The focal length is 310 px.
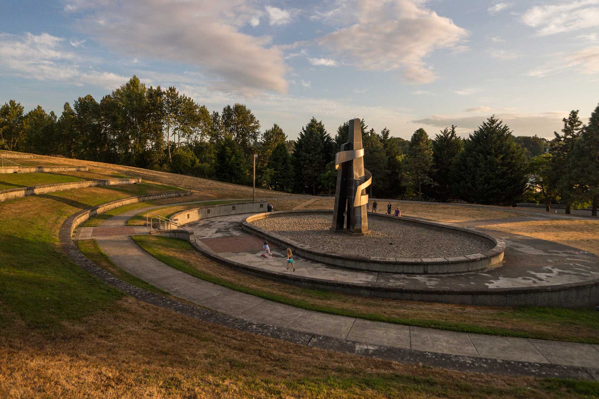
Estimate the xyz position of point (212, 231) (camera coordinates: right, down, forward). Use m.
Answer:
(-6.92, 2.52, 24.64)

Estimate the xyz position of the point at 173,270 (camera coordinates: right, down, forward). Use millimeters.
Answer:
(-5808, 3273, 14237)

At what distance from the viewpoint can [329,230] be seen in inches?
980

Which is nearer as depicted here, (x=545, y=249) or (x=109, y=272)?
(x=109, y=272)

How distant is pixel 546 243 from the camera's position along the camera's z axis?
21.7 metres

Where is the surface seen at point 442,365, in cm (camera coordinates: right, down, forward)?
(357, 416, 779)

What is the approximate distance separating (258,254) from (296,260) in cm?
245

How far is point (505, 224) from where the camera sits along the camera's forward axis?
1169 inches

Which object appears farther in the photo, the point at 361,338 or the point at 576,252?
the point at 576,252

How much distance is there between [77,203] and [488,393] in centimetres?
3083

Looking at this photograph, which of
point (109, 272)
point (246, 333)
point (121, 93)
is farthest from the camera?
point (121, 93)

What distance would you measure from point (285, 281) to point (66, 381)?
950 centimetres

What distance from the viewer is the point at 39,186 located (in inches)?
1040

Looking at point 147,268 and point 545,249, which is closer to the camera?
point 147,268

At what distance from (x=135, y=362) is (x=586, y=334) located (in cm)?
1268

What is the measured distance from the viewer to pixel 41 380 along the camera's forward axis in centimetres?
513

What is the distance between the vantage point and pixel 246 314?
10244 mm

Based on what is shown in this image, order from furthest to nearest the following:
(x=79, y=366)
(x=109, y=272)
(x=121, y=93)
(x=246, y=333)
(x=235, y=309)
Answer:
1. (x=121, y=93)
2. (x=109, y=272)
3. (x=235, y=309)
4. (x=246, y=333)
5. (x=79, y=366)

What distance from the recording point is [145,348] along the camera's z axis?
6973mm

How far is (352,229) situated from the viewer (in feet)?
76.9

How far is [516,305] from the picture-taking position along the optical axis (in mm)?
12710

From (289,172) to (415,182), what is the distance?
1077 inches

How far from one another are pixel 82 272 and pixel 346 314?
404 inches
